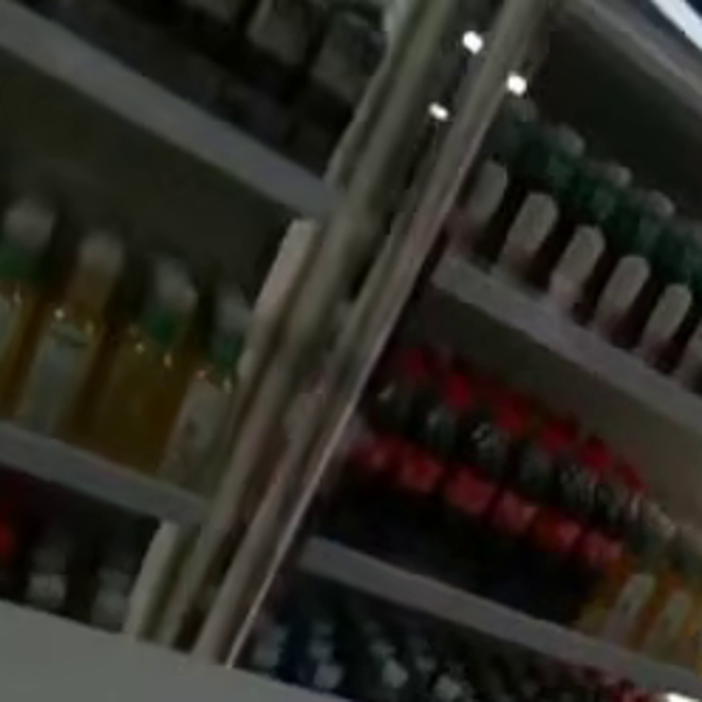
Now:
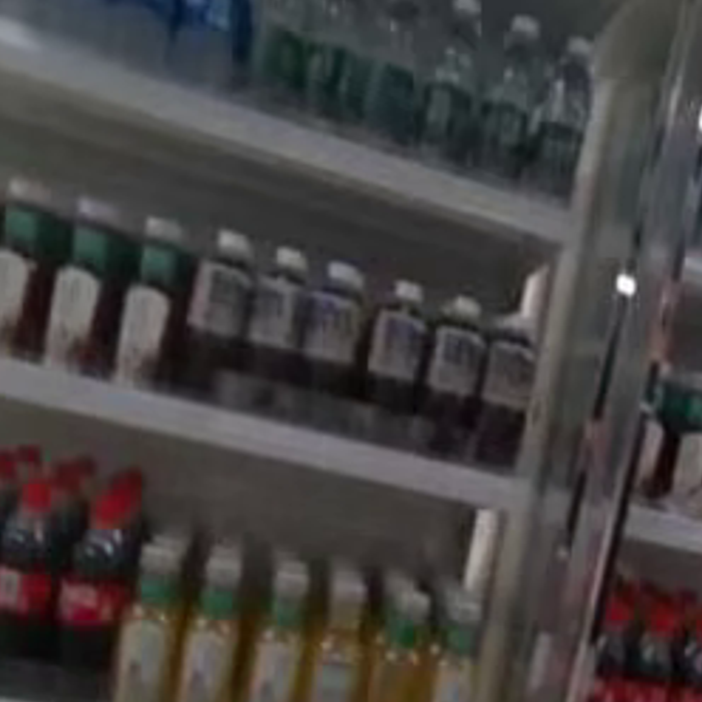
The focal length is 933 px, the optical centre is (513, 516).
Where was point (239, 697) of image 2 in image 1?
out of view
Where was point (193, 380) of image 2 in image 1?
out of view
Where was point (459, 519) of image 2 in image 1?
[273, 224]
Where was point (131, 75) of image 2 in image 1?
out of view
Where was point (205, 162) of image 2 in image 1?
out of view
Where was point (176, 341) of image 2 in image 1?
out of view
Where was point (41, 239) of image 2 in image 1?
out of view
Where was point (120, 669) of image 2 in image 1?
out of view
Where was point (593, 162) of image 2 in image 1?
out of view
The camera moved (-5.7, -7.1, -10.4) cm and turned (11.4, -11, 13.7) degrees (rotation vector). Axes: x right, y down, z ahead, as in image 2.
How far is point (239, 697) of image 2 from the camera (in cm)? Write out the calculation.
In image 1: out of view, so can't triangulate
Depth by eye ≈ 108.8 cm
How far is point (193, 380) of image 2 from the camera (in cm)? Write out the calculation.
In image 1: out of view, so can't triangulate
Depth by eye ≈ 107.5 cm
